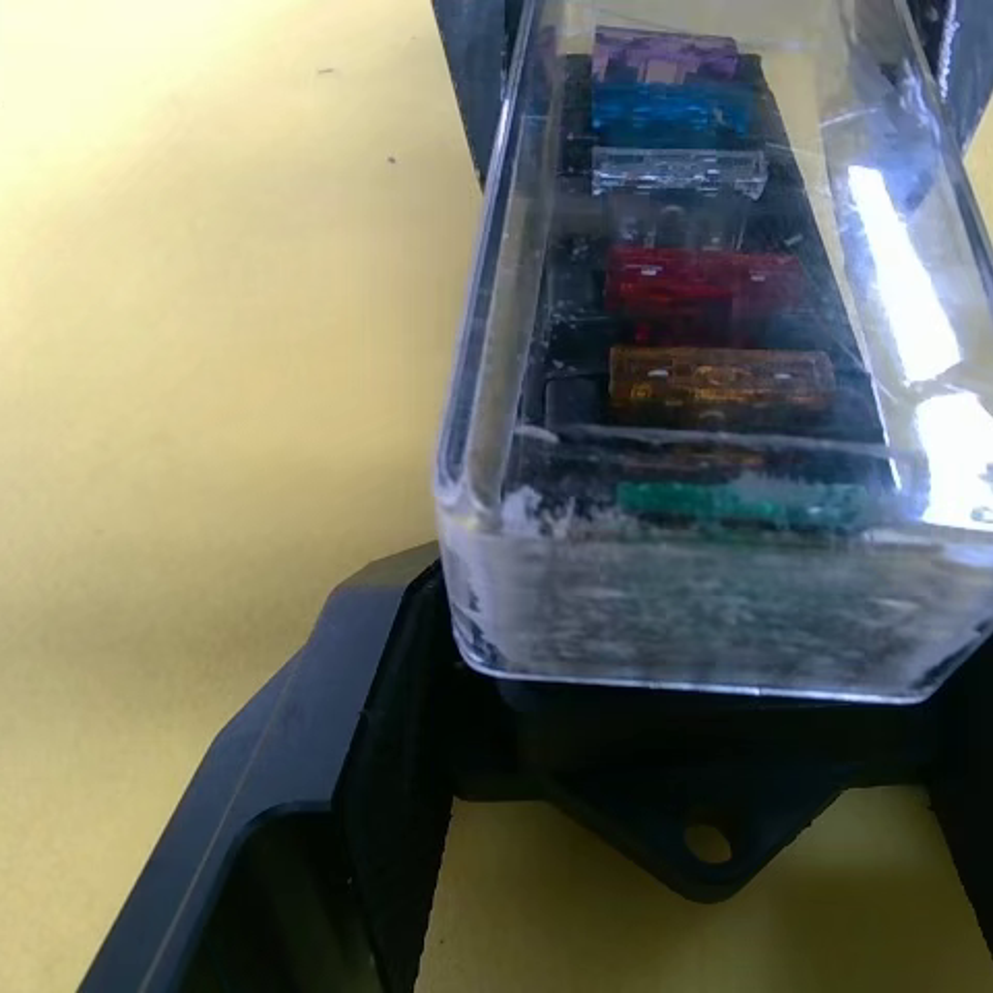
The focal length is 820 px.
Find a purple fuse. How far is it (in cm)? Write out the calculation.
Location: (611, 63)
Edges: (592, 54), (735, 59)
Apparent size = √((735 − 592)² + (59 − 54)²) = 143 px
Actual size ≈ 1.6 cm
Depth = focal length × actual size / apparent size = 820 × 1.6 / 143 = 9.2 cm
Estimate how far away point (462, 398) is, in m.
0.061
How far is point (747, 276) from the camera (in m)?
0.071
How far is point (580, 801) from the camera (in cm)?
8.0
